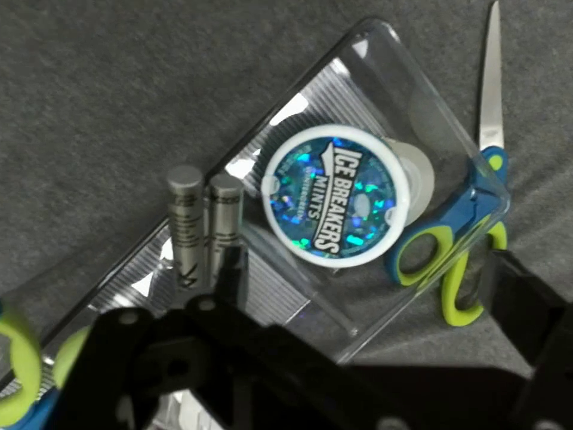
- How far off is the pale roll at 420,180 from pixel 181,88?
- The distance is about 14.1 cm.
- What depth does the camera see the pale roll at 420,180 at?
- That's 25.1 cm.
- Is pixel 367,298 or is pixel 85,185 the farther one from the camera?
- Pixel 367,298 lies farther out.
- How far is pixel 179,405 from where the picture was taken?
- I'd say 23.2 cm.
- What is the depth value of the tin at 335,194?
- It's 23.3 cm away.
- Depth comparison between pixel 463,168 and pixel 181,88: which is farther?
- Pixel 463,168, by depth.
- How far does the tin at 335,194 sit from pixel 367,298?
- About 9.5 cm apart.
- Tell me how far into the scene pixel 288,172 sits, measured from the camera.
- The depth is 23.4 cm.
